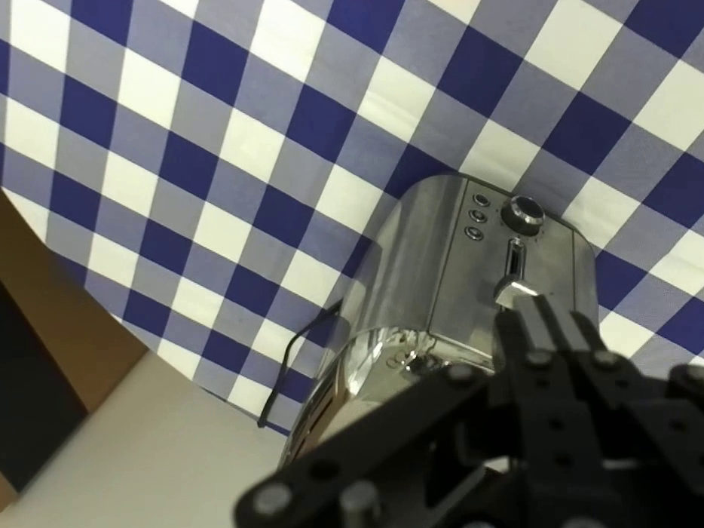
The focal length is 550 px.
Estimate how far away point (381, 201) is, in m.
0.418
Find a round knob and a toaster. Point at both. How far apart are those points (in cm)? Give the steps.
Round knob: at (522, 213), depth ≈ 34.6 cm
Toaster: at (472, 250), depth ≈ 32.3 cm
Difference in the image plane ≈ 4.0 cm
Depth difference = 34.6 − 32.3 = 2.3 cm
Distance = √(difference in the image plane² + depth difference²) = √(4.0² + 2.3²) = 4.6 cm
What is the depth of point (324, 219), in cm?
43.5
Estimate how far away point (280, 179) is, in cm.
42.2
